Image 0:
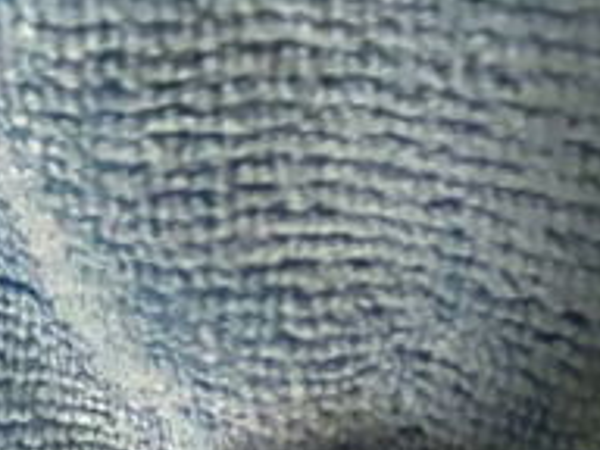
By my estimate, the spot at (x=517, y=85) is 64 millimeters from the camera.
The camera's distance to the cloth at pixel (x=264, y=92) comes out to 68 millimeters.
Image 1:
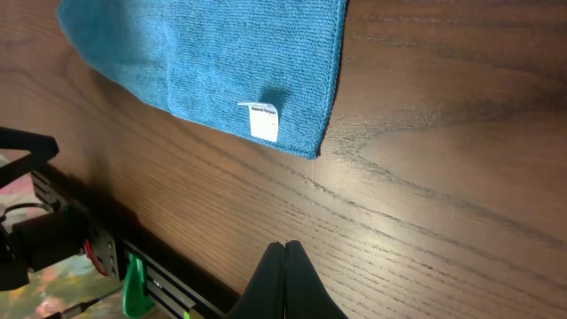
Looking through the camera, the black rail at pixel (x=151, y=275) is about 305 millimeters away.
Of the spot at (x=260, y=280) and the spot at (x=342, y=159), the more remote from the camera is the spot at (x=342, y=159).
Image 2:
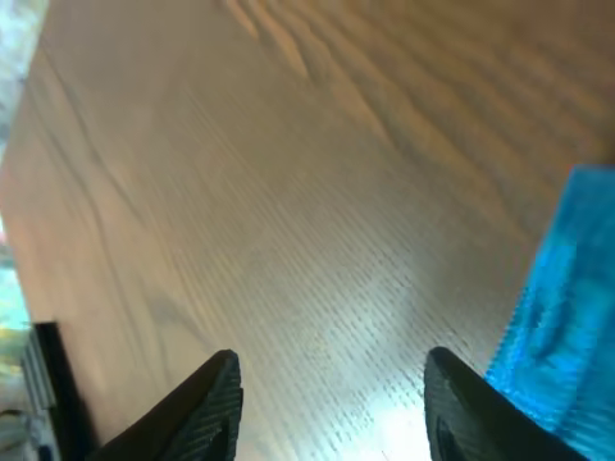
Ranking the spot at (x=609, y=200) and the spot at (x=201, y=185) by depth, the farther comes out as the spot at (x=201, y=185).
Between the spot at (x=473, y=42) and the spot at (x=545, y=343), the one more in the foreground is the spot at (x=545, y=343).
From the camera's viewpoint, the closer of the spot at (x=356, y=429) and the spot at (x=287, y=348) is the spot at (x=356, y=429).
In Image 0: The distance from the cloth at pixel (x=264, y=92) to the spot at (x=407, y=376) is 25 millimeters.
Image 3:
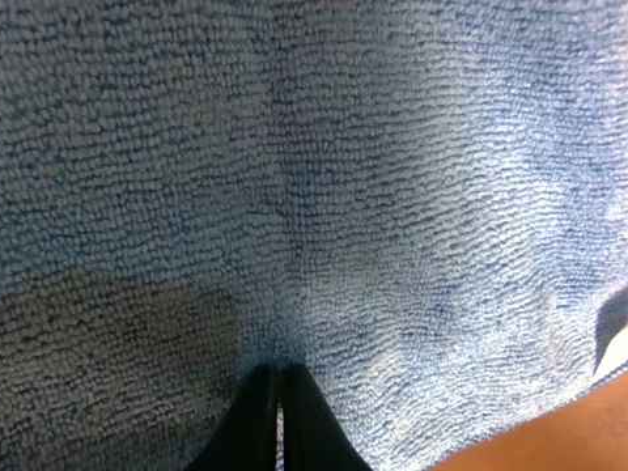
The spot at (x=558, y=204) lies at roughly 112 millimeters from the camera.
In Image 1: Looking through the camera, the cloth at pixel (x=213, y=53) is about 206 millimeters away.
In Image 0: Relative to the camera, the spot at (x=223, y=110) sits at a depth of 70 millimeters.
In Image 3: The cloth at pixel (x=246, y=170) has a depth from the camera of 75 millimeters.
